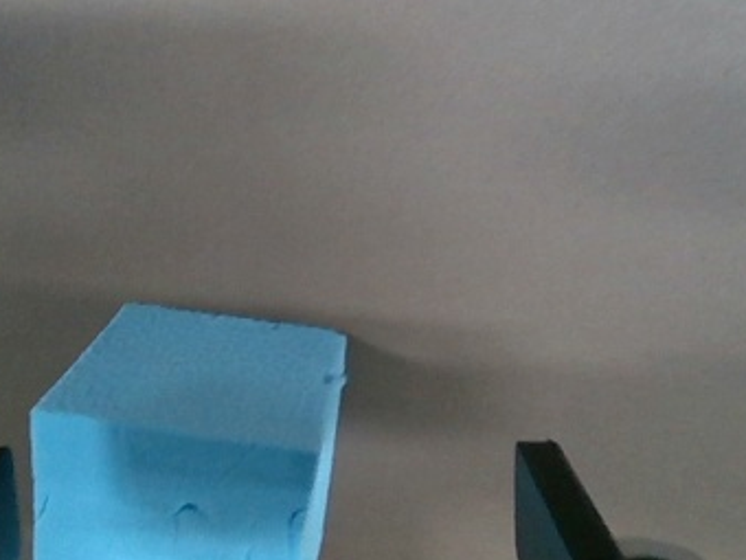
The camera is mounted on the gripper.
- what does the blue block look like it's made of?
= it looks like some kind of foam.
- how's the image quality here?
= it's a bit soft and grainy, with fairly dim lighting.
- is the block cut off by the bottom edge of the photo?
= yes, its lower part runs out of the frame.
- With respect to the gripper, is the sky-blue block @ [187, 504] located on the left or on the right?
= left
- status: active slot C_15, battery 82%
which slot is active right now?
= slot C_15
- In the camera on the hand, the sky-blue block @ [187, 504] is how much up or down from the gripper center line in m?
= down: 0.008
